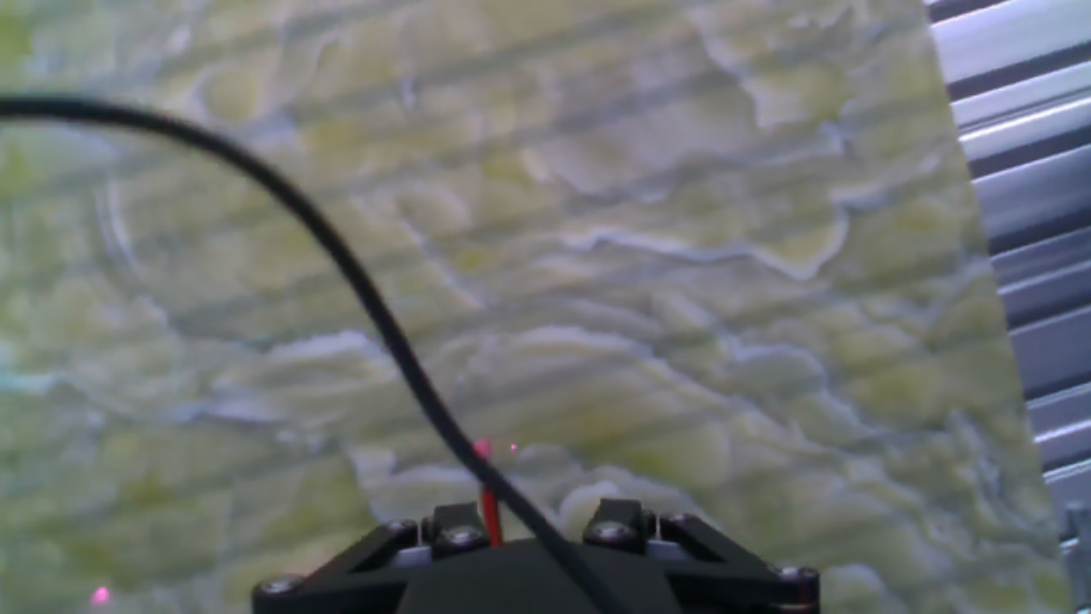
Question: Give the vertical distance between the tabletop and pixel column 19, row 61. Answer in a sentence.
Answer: It's 0 mm up.

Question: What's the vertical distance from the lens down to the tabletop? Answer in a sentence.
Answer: It's 372 mm up.

